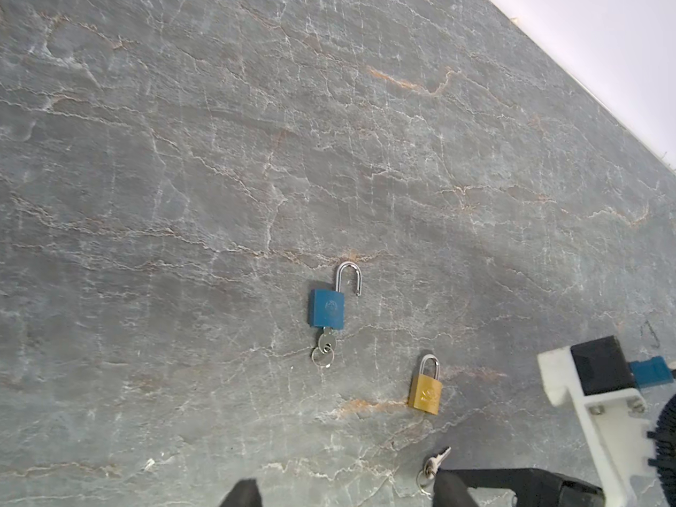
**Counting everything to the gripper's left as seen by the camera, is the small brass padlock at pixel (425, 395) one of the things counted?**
No.

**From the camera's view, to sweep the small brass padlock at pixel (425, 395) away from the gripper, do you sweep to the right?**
Yes.

